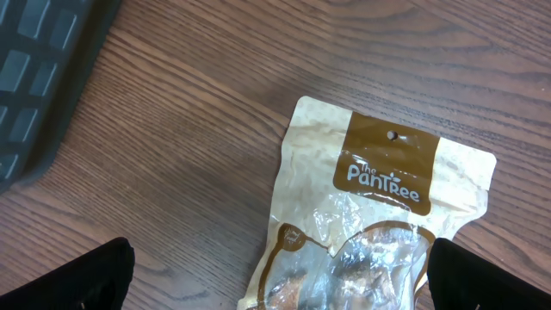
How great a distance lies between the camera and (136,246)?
0.807 ft

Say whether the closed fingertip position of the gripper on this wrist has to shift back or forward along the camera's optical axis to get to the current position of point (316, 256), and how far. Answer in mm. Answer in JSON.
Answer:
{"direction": "forward", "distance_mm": 112}

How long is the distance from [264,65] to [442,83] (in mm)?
140

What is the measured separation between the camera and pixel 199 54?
234 mm

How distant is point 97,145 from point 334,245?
21.9 cm

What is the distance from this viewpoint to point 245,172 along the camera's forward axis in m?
0.233

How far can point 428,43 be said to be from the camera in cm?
21.5

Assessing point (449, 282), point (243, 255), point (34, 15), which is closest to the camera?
point (449, 282)

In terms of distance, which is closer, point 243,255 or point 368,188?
point 368,188

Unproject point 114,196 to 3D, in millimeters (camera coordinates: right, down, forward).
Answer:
(-144, 36, 247)

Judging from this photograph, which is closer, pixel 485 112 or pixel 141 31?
pixel 485 112

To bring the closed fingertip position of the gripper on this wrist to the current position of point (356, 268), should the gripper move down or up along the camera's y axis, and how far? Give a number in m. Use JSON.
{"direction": "down", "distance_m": 0.048}

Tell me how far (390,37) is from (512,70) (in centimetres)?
9.4

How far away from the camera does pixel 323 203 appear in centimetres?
20.4

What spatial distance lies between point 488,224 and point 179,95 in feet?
0.882

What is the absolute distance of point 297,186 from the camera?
212mm

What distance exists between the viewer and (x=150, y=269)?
245 millimetres

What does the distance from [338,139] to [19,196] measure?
11.59 inches

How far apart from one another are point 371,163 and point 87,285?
0.182 metres

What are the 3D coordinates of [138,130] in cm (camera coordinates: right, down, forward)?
(-12.0, -2.2, 24.2)

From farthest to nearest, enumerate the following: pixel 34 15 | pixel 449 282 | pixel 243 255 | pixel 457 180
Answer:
pixel 243 255 > pixel 457 180 > pixel 34 15 > pixel 449 282

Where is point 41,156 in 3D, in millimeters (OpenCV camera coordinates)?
(-205, 0, 242)

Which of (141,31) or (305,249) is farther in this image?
(141,31)

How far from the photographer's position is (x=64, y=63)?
0.678ft

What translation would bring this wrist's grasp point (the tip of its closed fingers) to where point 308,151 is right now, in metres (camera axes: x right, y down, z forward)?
(0.025, -0.037, 0.114)

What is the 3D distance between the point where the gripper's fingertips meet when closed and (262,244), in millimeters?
144

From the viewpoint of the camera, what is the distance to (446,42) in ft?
0.702
